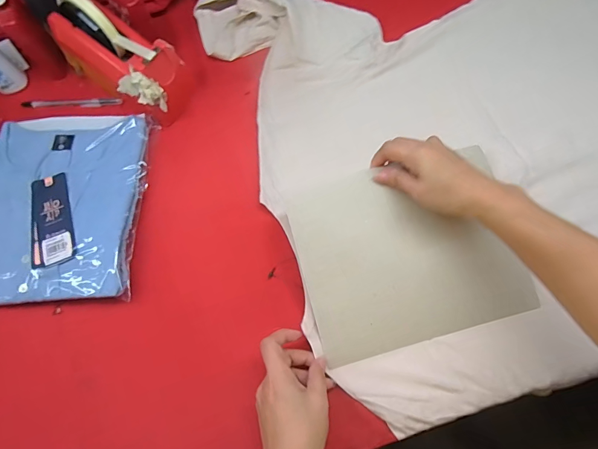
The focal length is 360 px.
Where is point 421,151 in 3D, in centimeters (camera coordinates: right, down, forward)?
(12.3, -7.3, 36.7)

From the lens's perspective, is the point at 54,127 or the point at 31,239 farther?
the point at 54,127

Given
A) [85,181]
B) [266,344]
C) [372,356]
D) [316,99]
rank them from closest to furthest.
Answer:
[266,344] → [372,356] → [85,181] → [316,99]

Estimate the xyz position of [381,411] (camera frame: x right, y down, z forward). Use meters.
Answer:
(0.087, 0.198, 0.380)

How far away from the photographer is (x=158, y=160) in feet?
1.584

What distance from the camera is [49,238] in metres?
0.428

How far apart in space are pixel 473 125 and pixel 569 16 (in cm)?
24.3

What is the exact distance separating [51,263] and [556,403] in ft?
2.039

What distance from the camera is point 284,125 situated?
502mm

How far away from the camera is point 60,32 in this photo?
0.475m

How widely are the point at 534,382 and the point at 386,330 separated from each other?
0.164 meters

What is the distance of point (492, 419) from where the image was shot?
0.469 metres

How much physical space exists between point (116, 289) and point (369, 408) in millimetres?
308

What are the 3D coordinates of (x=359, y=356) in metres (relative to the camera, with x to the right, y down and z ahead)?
(0.067, 0.145, 0.397)

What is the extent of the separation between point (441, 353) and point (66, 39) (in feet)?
1.975

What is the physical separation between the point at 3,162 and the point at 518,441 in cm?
75.7

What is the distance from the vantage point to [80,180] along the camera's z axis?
0.459m

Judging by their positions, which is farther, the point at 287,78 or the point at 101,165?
the point at 287,78

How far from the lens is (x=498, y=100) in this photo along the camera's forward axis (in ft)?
1.674

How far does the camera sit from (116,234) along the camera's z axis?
430mm

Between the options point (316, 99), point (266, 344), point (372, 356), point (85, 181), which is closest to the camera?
point (266, 344)

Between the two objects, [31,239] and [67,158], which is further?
[67,158]

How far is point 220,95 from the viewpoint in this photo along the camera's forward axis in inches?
20.76
